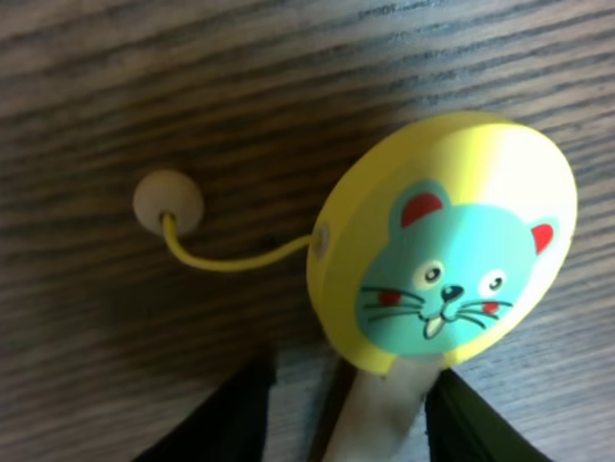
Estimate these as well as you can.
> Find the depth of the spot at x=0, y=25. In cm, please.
7.4 cm.
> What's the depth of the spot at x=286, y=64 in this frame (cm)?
7.5 cm.
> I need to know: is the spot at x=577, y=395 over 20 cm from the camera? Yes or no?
No.
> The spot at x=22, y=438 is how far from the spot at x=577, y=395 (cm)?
13.6 cm.
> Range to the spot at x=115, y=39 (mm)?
74 mm.
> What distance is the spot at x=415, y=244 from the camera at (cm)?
6.3 cm.
